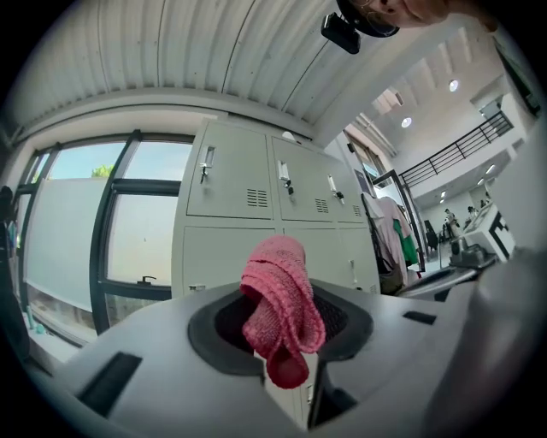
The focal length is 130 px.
How far back from the lens is the point at (194, 186)? -> 34.2 centimeters
Next: depth of the point at (165, 177) minus depth of the point at (278, 190). -> 45.8 centimeters
Need depth of the point at (173, 281) from the camera. -> 24.6 centimeters
Tell me how far it is between the point at (278, 190) and the point at (293, 223). -> 13.6 centimeters
Tell me if the point at (169, 197) is farther away than the point at (173, 244). Reply YES or NO. -> YES
how far away is the point at (293, 223) from the camera in this shot -> 44.9 centimeters
